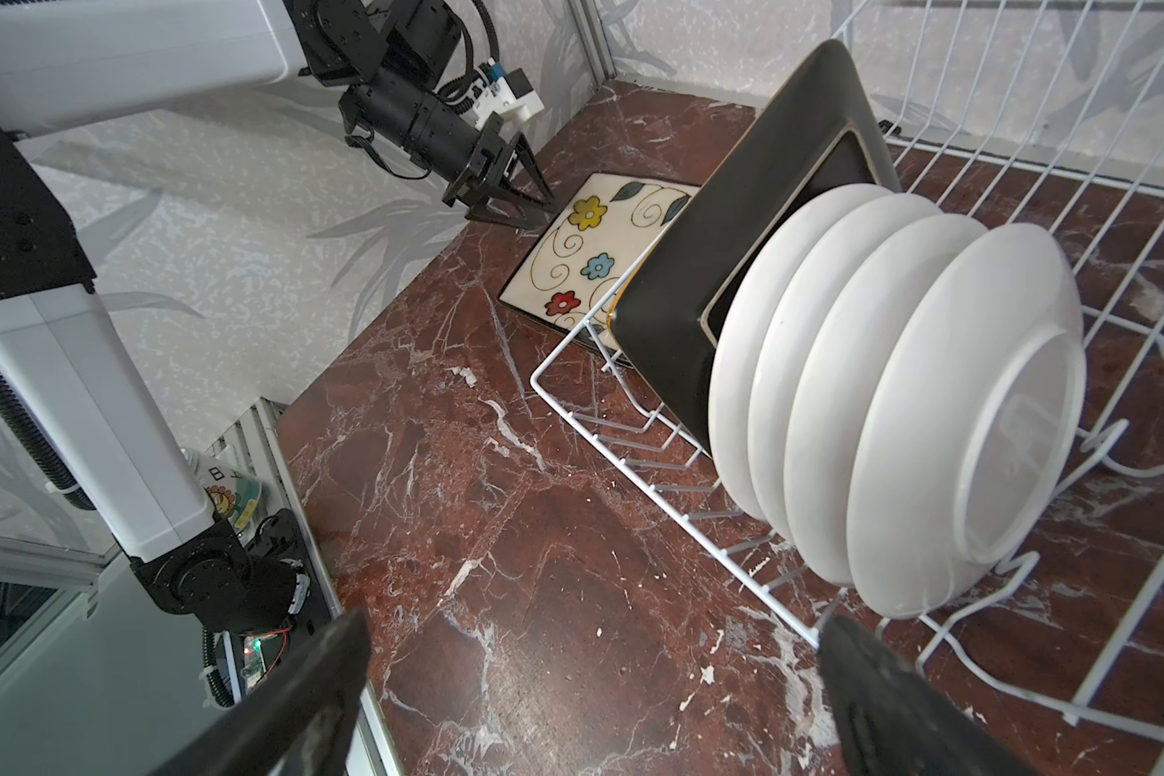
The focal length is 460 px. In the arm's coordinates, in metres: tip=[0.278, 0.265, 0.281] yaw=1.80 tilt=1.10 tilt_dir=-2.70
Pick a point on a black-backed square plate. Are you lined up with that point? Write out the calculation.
Black-backed square plate: at (721, 244)
Going straight down, the gripper lands at: (735, 678)
Error right in the image ≈ 0.045 m, ignoring height (the point only appears left of the landing spot because of the viewpoint)
Error up in the image ≈ 0.163 m
Image right, in the arm's axes = (cos(yaw), sin(yaw)) = (cos(1.80), sin(1.80)) = (-0.227, 0.974)
Image up, in the arm's axes = (-sin(yaw), cos(yaw)) = (-0.974, -0.227)
Move = error right × image right + error up × image up = 0.045 × (-0.227, 0.974) + 0.163 × (-0.974, -0.227) = (-0.169, 0.007) m
Target = tip + move = (0.278, 0.265) + (-0.169, 0.007) = (0.109, 0.272) m
Length of the move = √((-0.169)² + 0.007²) = 0.169 m
Lined up (within 0.02 m)? 0.169 ≥ 0.02, so no
